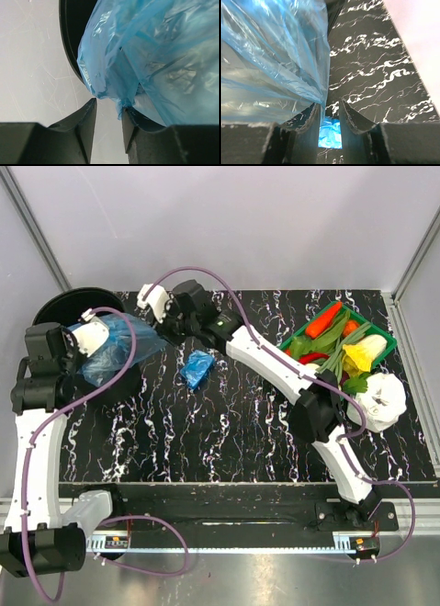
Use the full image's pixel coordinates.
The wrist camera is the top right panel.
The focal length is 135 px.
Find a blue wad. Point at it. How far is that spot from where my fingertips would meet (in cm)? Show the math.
Where the fingertips would meet: at (330, 101), depth ≈ 14.9 cm
Blue wad: at (330, 135), depth ≈ 31.8 cm
Forward = object depth - fingertip depth = 31.8 - 14.9 = 16.9 cm
Right of the fingertips ≈ -0.1 cm
Down from the fingertips ≈ 10.4 cm
Distance = sqrt(forward^2 + right^2 + down^2) = sqrt(16.9^2 + (-0.1)^2 + 10.4^2) = 19.8 cm
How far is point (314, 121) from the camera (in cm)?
9.3
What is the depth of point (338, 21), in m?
0.433
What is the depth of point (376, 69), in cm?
42.5
